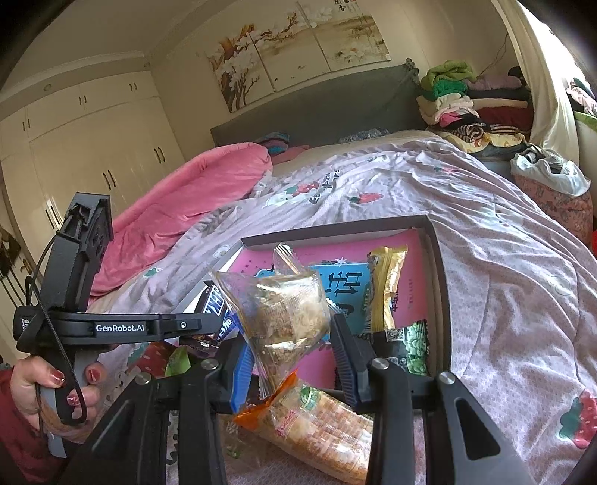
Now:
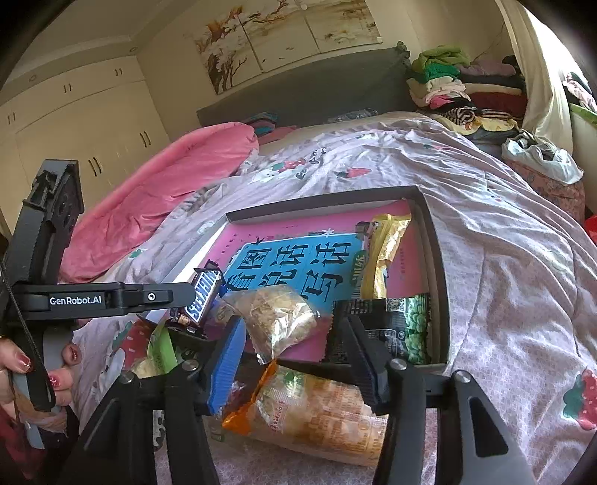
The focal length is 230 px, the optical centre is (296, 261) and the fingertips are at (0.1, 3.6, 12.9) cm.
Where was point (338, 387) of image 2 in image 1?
[345, 410]
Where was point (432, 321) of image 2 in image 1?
[436, 347]
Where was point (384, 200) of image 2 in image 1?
[395, 229]
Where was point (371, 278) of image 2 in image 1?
[380, 309]
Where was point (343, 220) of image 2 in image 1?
[355, 249]
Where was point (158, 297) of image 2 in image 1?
[188, 325]
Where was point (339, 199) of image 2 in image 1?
[351, 228]
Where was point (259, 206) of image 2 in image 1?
[274, 232]
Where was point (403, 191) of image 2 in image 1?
[413, 221]
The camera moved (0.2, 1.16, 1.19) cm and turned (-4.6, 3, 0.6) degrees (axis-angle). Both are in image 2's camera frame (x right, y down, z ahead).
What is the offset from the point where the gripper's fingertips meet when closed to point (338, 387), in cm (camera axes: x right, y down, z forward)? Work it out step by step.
In image 1: (345, 410)
Lens distortion: too large to triangulate
Depth ≈ 10.6 cm
Right of the camera ≈ 2.2 cm
Down from the camera ≈ 6.6 cm
From the fingertips = (right, down, depth) - fingertips = (2.2, 6.6, 10.6) - (0.1, 3.6, 12.9) = (2.1, 3.0, -2.3) cm
Between the fingers? no
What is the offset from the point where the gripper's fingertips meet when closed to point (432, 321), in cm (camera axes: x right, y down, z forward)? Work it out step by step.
In image 1: (436, 347)
Lens distortion: too large to triangulate
Depth ≈ 12.6 cm
Right of the camera ≈ 8.9 cm
Down from the camera ≈ 3.9 cm
From the fingertips = (right, down, depth) - fingertips = (8.9, 3.9, 12.6) - (0.1, 3.6, 12.9) = (8.8, 0.3, -0.3) cm
Between the fingers? no
